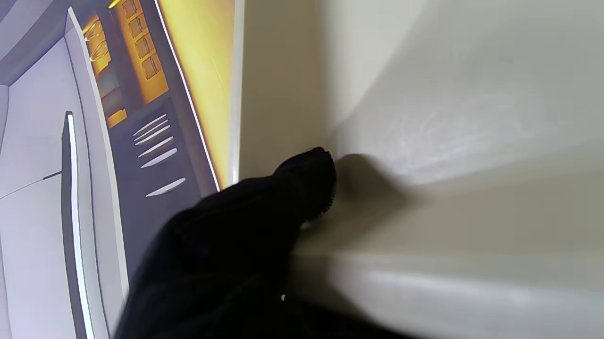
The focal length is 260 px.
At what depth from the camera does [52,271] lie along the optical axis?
0.347 m

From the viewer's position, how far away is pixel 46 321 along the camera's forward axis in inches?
13.25

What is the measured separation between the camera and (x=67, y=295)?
0.339 meters

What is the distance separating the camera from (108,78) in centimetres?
58.1

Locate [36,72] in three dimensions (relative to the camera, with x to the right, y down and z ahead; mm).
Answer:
(-644, -258, 635)

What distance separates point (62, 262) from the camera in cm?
34.9

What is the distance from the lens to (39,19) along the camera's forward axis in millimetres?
575

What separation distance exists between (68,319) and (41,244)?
114mm

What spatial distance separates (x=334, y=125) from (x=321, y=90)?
1.8 centimetres

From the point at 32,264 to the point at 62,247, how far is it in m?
0.048

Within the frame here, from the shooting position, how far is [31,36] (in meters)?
0.592

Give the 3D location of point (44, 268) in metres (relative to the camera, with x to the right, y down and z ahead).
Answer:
(-0.343, 0.129, 0.350)

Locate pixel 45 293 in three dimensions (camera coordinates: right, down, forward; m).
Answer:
(-0.336, 0.161, 0.343)

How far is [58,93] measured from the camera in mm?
626

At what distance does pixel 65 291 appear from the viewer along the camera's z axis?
1.115 ft
